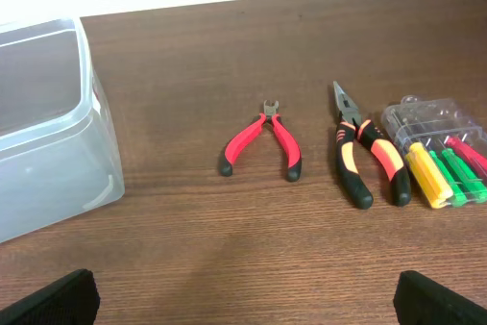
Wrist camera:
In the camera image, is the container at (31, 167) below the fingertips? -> no
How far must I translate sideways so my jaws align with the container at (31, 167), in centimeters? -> left: 13.9 cm
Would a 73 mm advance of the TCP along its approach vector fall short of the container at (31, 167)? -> yes
